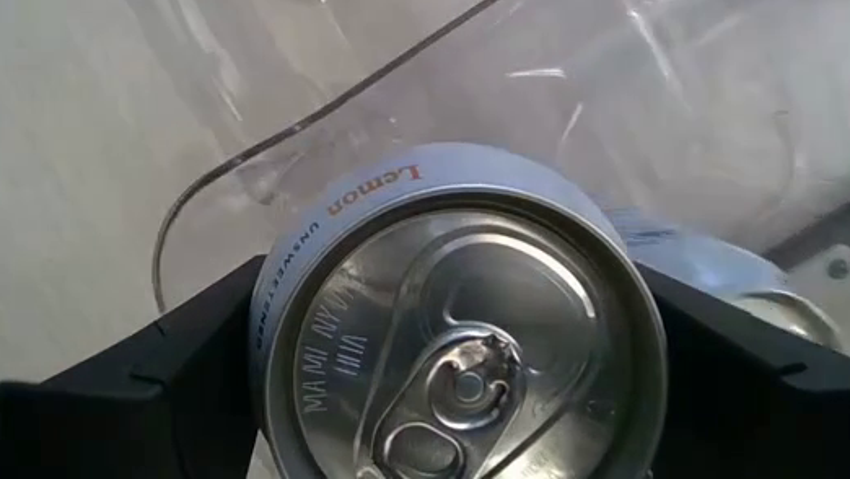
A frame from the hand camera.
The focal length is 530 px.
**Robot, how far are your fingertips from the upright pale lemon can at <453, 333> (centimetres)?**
That's about 3.5 centimetres.

